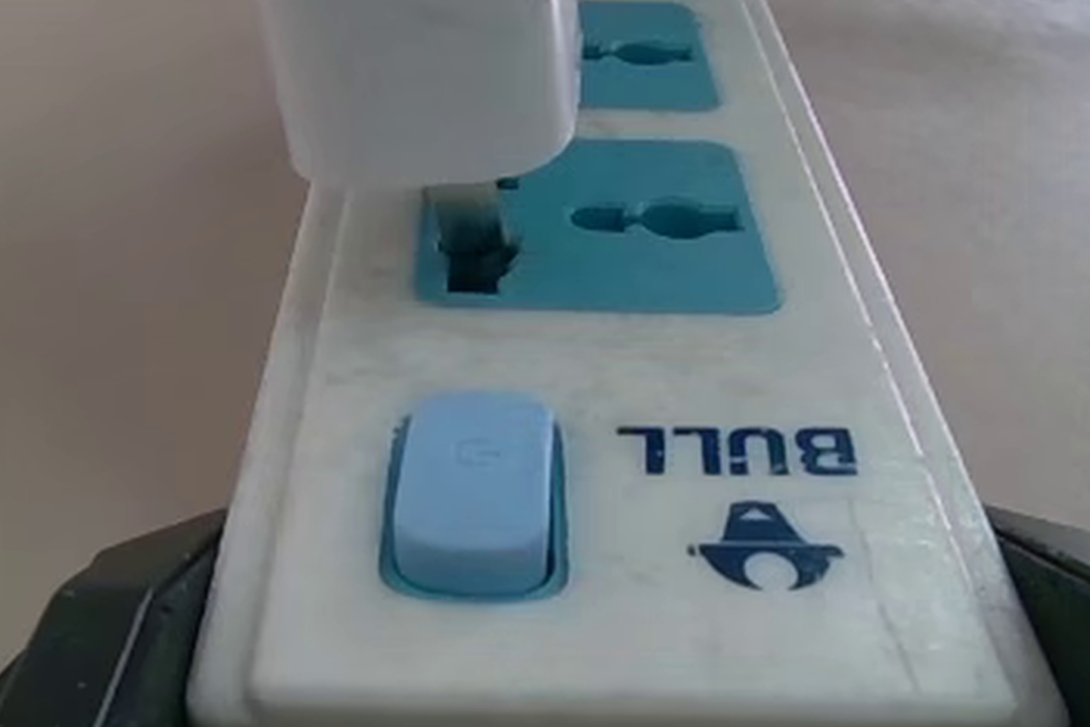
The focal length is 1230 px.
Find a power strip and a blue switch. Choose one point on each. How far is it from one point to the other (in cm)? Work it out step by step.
Power strip: pixel (616, 619), depth ≈ 8.1 cm
Blue switch: pixel (470, 526), depth ≈ 8.3 cm
Gap in the image plane ≈ 1.1 cm
Depth gap = 8.3 − 8.1 = 0.2 cm
Total distance = √(gap in the image plane² + depth gap²) = √(1.1² + 0.2²) = 1.1 cm
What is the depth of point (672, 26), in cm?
16.0
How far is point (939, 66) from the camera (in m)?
0.24
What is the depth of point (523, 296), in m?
0.11
